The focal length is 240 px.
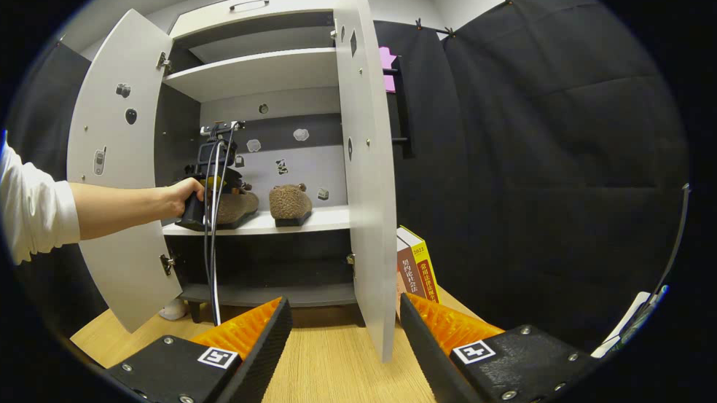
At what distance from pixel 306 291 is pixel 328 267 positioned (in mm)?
141

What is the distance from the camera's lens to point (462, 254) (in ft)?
3.10

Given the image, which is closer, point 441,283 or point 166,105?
point 166,105

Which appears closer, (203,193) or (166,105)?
(203,193)

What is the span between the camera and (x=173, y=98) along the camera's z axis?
439 mm

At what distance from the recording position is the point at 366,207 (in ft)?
0.95

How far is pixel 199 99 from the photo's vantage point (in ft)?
1.88

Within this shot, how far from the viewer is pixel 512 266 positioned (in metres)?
0.73

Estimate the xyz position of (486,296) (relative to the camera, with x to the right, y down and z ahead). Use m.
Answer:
(0.568, 0.480, 0.827)

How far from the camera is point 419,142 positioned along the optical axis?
88.3cm

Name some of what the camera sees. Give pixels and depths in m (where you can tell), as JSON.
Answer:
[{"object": "wooden floor", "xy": [331, 380]}, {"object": "shoe cabinet", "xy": [259, 78], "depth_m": 0.535}]

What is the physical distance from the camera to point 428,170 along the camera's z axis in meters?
0.90

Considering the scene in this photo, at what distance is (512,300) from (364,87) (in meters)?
0.99

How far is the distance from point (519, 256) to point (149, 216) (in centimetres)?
107.0

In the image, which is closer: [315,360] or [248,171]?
[315,360]

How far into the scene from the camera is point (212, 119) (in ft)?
2.08

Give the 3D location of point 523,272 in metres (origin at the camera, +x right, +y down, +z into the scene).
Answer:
(0.637, 0.317, 0.681)

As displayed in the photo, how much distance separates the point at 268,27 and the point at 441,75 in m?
0.76
